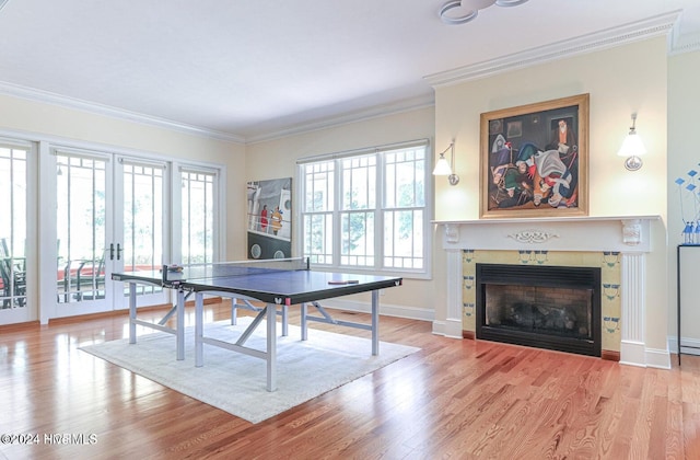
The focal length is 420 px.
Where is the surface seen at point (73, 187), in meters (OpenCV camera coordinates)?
(-3.65, -0.56, 5.54)

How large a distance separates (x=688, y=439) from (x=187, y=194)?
6557mm

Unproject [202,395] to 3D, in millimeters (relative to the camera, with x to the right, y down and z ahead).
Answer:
(-999, 1126, 2850)

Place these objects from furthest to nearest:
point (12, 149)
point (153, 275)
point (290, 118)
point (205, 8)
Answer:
point (290, 118)
point (12, 149)
point (153, 275)
point (205, 8)

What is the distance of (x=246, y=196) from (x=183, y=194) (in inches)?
45.6

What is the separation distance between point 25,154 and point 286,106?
324 cm

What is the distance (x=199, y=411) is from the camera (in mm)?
2623

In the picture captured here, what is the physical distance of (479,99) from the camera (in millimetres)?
4422

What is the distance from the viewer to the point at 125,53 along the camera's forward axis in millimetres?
3980

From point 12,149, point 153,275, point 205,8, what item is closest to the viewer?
point 205,8

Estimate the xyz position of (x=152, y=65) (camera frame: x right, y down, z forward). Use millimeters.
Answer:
(-2013, -1678, 4277)

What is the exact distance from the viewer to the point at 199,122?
6.50 m

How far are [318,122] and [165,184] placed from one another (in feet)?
8.41

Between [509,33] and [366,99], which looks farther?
[366,99]

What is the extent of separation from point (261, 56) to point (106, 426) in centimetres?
332

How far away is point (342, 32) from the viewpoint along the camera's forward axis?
3.58 meters

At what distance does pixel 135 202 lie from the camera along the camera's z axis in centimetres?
612

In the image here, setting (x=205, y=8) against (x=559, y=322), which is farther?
(x=559, y=322)

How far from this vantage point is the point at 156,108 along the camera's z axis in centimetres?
578

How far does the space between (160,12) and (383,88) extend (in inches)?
101

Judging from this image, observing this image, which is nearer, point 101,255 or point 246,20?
point 246,20

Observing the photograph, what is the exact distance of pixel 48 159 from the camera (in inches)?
208

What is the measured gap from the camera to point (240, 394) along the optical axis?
286 cm
